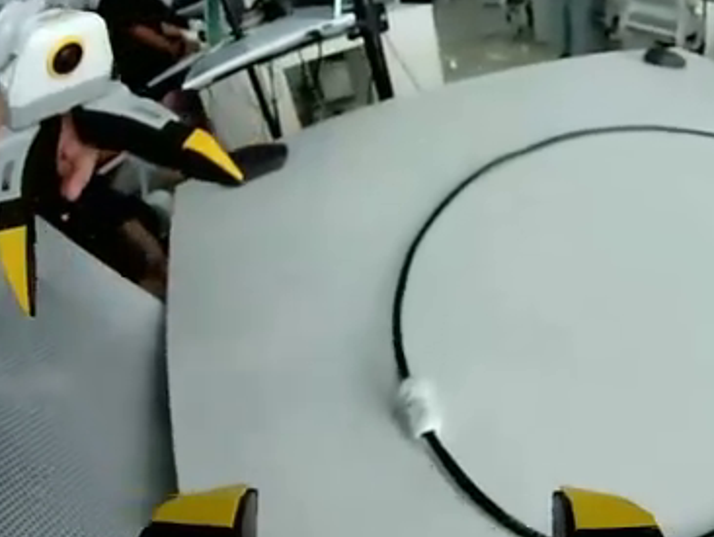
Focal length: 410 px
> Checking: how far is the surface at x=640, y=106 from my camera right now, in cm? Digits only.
45.8
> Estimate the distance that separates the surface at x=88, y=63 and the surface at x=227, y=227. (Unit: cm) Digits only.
25.3
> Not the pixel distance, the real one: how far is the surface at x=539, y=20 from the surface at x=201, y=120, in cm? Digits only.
330.4
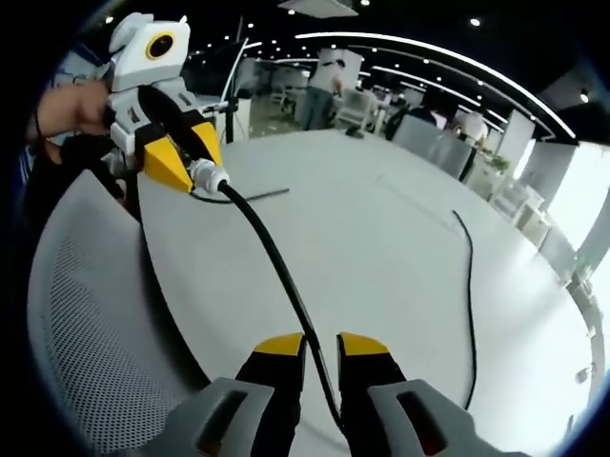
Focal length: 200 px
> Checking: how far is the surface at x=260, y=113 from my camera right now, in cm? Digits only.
401.6
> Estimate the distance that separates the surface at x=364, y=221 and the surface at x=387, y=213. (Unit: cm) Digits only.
7.8
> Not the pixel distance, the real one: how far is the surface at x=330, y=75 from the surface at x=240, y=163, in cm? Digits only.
327.9
